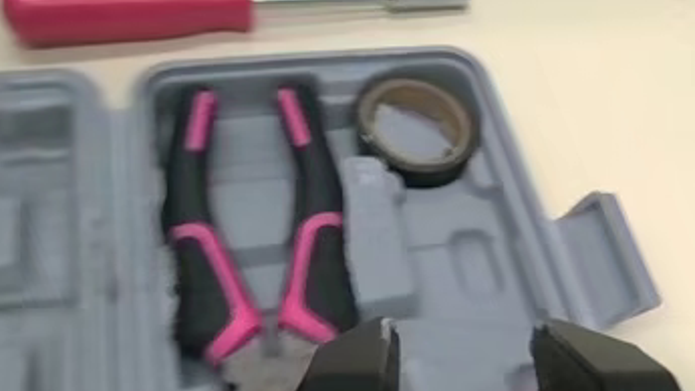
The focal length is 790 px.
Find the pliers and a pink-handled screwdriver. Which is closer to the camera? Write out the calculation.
Pliers: at (216, 315), depth ≈ 21.1 cm
Pink-handled screwdriver: at (51, 9), depth ≈ 27.4 cm
Compare the depths: 21.1 < 27.4
Closer: pliers
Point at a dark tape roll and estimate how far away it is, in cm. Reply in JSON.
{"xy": [413, 95], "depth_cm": 27.4}
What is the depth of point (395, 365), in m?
0.086
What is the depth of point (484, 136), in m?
0.262
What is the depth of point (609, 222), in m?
0.225
